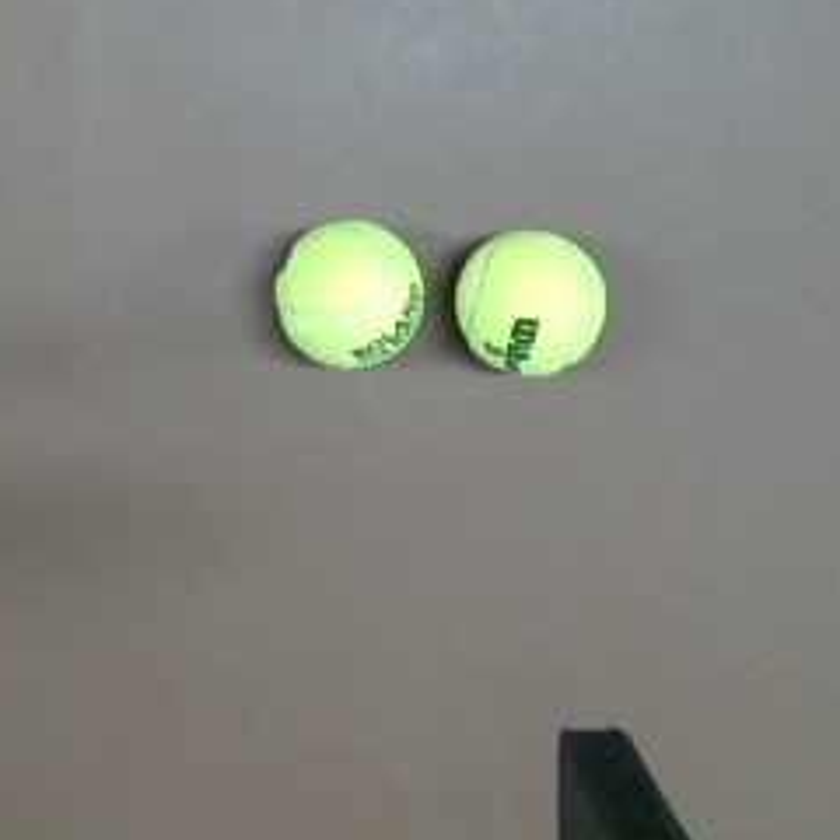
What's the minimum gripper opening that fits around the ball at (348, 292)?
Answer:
65 millimeters
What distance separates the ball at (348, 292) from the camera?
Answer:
591 millimeters
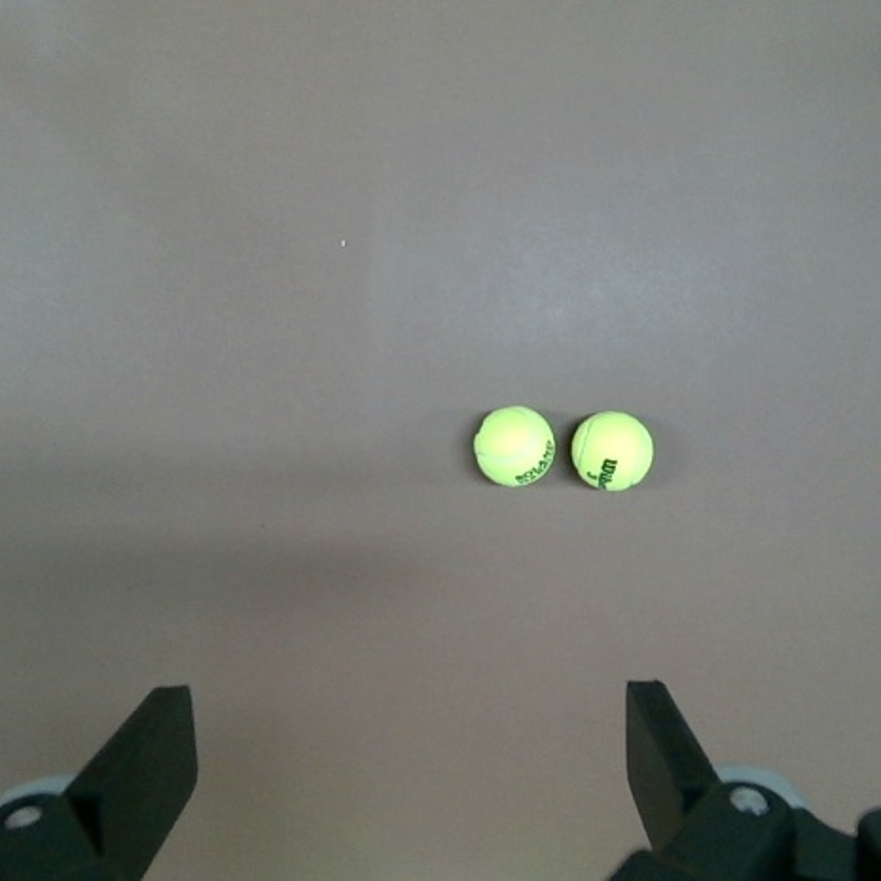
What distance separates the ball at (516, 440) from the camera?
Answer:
591 millimeters
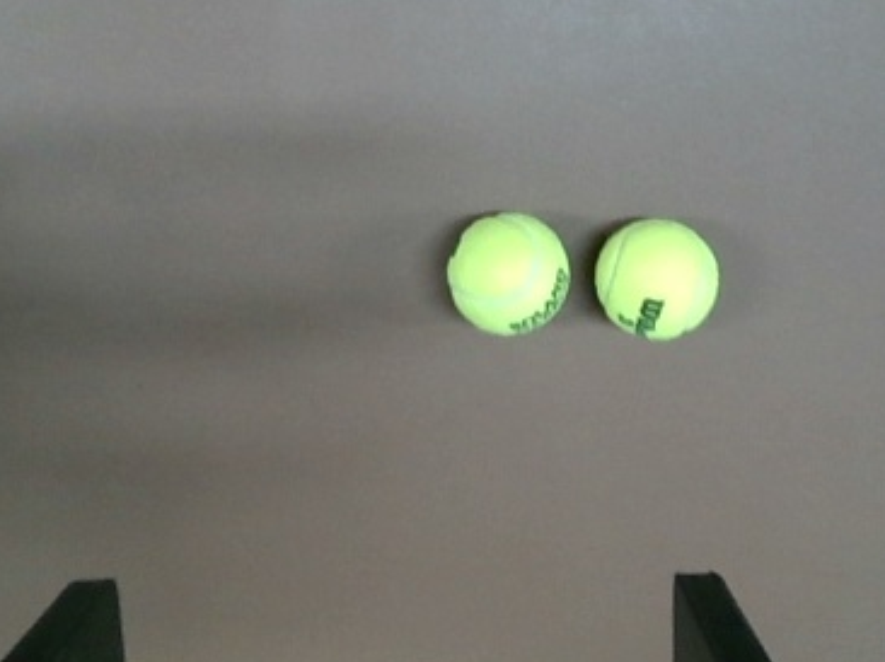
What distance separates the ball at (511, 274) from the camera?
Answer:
491 millimeters
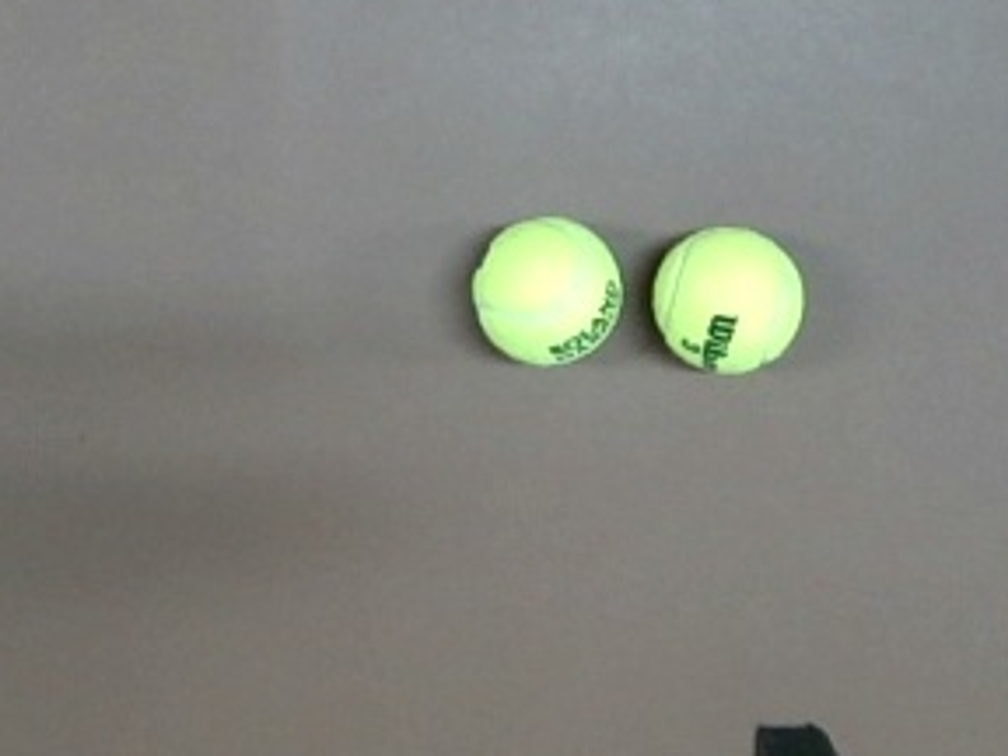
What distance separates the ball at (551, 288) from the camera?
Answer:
591 millimeters
